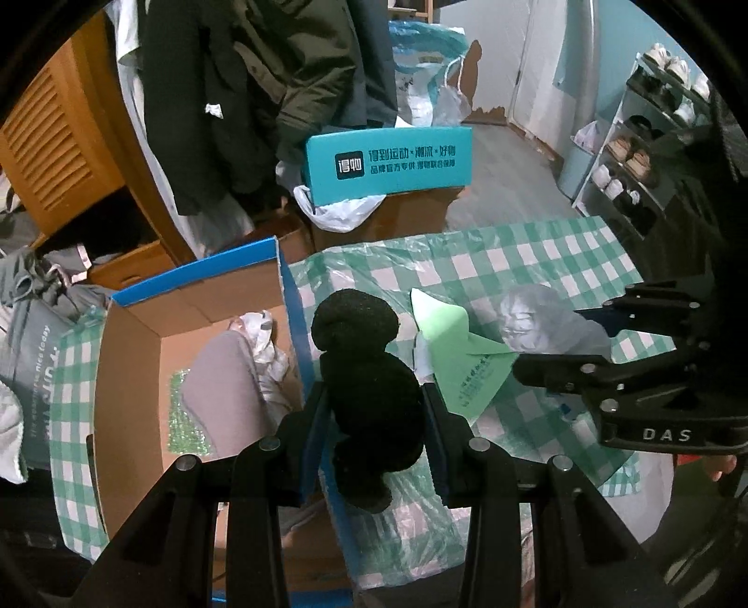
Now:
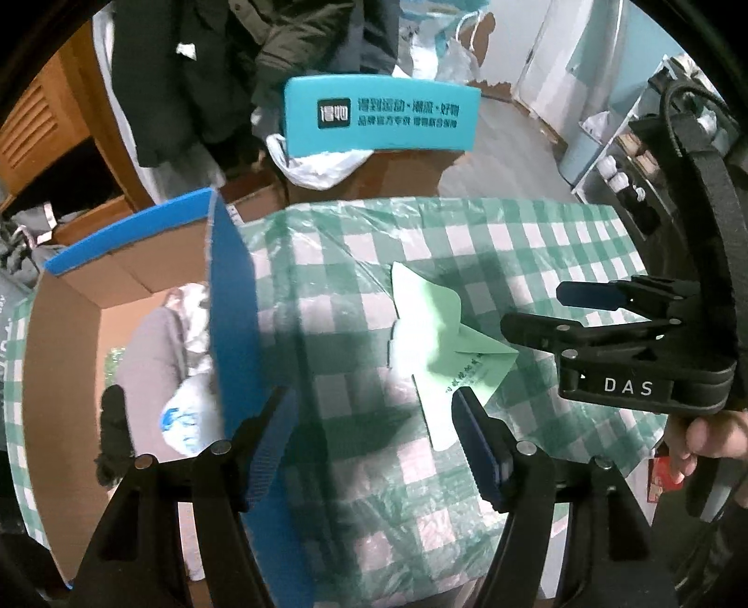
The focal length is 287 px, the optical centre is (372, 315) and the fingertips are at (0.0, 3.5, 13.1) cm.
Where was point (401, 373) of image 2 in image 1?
[424, 373]
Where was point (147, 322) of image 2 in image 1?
[213, 344]
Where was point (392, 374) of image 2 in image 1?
[417, 375]
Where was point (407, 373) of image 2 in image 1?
[429, 374]
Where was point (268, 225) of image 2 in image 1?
[308, 265]
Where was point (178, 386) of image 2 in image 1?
[256, 391]
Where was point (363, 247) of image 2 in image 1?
[387, 278]
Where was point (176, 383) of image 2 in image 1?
[254, 390]
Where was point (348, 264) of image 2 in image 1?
[376, 292]
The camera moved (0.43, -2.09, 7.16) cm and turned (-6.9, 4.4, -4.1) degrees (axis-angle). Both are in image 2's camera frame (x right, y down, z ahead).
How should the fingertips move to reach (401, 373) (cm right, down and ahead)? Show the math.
Same point in image 1: (424, 373)
Lens distortion: small
With the camera's turn undone = (424, 373) rotated by (6.9, -4.4, 4.1) degrees = (398, 340)
Parallax in y = 340 - 373 = -33 px
Pixels from centre = 340 - 315 = 25 px
Depth = (focal length * move down - pixels from centre * move ahead) / parallax = (287 * (-2.09) - 25 * 7.16) / (-33) = (-599.83 - 179) / (-33) = -778.83 / (-33) = 23.6 cm
Right of the camera = (x - centre x) * depth / focal length = (401 - 372) * 23.6 / 287 = 2.4 cm
Down from the camera = (y - centre y) * depth / focal length = (373 - 315) * 23.6 / 287 = 4.8 cm
Offset = (right, down, depth) - fingertips = (2.4, 4.8, 23.6) - (0.0, 3.5, 13.1) = (2.4, 1.3, 10.5) cm
Between the fingers? no
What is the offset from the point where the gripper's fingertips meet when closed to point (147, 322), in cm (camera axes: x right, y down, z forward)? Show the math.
Same point in image 1: (213, 344)
Lens distortion: too large to triangulate
Estimated depth ~ 17.9 cm
Right of the camera ~ -18.2 cm
Down from the camera ~ 0.6 cm
Offset = (right, down, depth) - fingertips = (-18.2, 0.6, 17.9) - (0.0, 3.5, 13.1) = (-18.2, -2.9, 4.8) cm
Between the fingers? no
